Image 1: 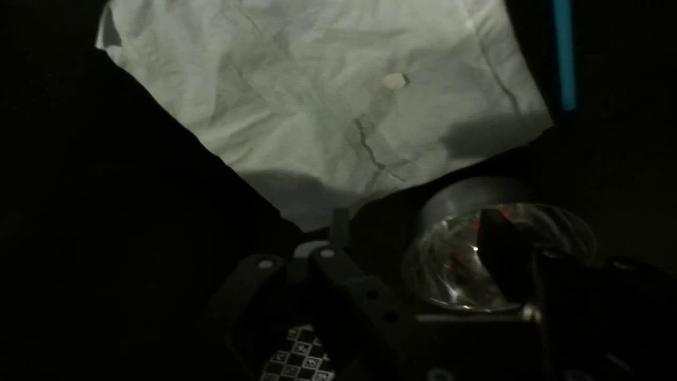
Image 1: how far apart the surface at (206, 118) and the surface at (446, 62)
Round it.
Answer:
15 cm
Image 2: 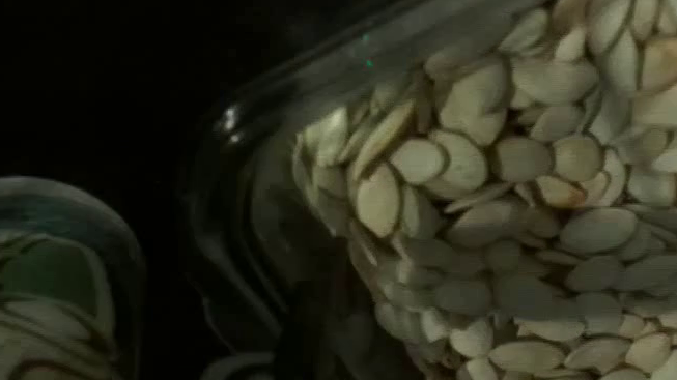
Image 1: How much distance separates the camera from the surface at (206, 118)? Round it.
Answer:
25 cm
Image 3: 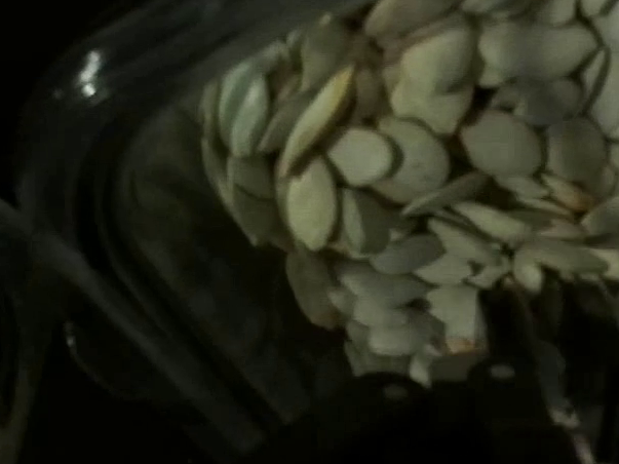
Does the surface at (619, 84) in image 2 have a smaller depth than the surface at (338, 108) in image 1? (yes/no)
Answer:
yes
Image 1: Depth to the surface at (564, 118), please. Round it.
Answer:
25 cm
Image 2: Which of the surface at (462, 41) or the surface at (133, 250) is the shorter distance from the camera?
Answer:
the surface at (462, 41)
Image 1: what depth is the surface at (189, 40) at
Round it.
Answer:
21 cm
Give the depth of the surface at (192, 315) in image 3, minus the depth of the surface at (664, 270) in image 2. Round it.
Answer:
-7 cm
